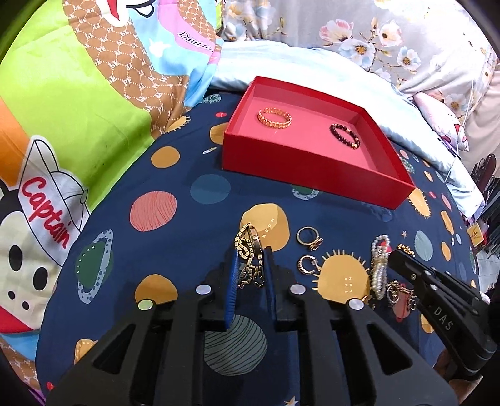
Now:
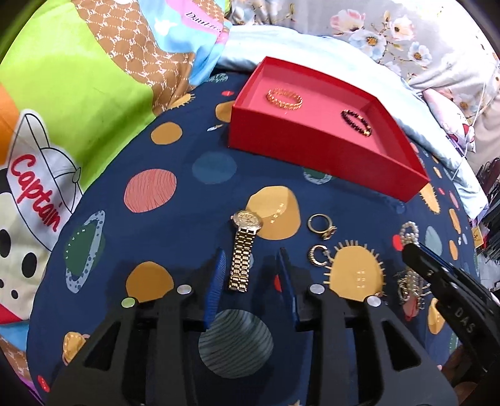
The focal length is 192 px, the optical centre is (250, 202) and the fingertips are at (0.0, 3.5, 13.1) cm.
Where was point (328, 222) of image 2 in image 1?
[316, 234]
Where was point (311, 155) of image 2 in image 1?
[299, 173]
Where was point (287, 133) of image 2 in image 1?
[274, 155]
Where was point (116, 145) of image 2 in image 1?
[119, 168]
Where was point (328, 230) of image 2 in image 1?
[315, 242]
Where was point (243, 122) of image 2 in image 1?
[235, 147]
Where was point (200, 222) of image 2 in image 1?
[199, 238]
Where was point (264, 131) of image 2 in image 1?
[254, 154]
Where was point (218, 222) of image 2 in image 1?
[215, 238]
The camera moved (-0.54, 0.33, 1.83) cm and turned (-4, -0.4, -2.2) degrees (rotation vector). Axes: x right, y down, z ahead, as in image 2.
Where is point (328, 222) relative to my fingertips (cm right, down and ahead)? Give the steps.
Same point in image 1: (316, 234)
Lens distortion: too large to triangulate
Estimated depth ≈ 15.8 cm
Right of the camera ≈ 6.9 cm
Down from the camera ≈ 1.7 cm
From the fingertips = (right, down, depth) − fingertips = (6.9, 1.7, 15.8) − (0.0, 3.5, 13.1) = (6.9, -1.8, 2.7) cm
Between the fingers? no
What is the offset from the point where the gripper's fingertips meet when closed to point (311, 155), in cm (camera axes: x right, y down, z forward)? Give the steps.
Same point in image 1: (299, 173)
Lens distortion: too large to triangulate
Estimated depth ≈ 17.6 cm
Right of the camera ≈ 6.0 cm
Down from the camera ≈ -4.6 cm
From the fingertips = (right, down, depth) − fingertips = (6.0, -4.6, 17.6) − (0.0, 3.5, 13.1) = (6.0, -8.1, 4.5) cm
Between the fingers? no
